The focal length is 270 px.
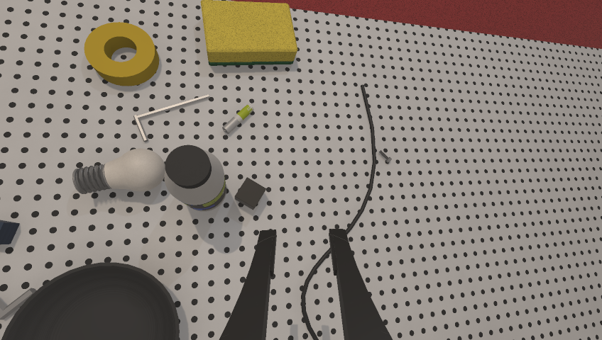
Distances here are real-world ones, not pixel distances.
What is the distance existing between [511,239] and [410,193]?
16.8cm

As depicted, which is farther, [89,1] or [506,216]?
[506,216]

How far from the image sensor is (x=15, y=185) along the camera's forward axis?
0.265 meters

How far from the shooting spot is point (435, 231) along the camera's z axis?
0.362 metres

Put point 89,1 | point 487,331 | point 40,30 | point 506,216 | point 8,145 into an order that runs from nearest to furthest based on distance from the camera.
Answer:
point 8,145, point 40,30, point 89,1, point 487,331, point 506,216

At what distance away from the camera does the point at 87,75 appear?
303 millimetres

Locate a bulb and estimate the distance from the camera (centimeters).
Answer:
[122, 173], 25.4 centimeters

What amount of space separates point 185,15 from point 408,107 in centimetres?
32.7

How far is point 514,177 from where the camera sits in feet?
1.361

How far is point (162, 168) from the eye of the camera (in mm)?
274

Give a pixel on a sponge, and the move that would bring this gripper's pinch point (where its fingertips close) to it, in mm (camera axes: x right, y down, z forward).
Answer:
(248, 32), offset (-64, -194, 208)

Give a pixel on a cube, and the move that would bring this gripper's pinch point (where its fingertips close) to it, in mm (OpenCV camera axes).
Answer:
[250,193], offset (-55, -2, 170)

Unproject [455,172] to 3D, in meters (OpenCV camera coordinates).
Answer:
(0.222, 0.004, 0.391)

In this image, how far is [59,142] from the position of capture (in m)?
0.282

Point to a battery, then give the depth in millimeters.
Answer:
[238,118], 322 millimeters

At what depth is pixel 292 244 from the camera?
0.314 m

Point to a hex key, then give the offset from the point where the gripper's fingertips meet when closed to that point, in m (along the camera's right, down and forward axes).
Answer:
(161, 110), offset (-0.160, -0.095, 0.188)

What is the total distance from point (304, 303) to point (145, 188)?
205mm

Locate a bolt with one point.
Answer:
(385, 156)

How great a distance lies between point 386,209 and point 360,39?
25.3cm

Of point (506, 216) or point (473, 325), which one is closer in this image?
point (473, 325)

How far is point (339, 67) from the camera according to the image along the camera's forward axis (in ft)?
1.264

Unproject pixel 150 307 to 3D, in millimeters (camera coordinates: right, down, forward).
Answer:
(-146, 134, 263)
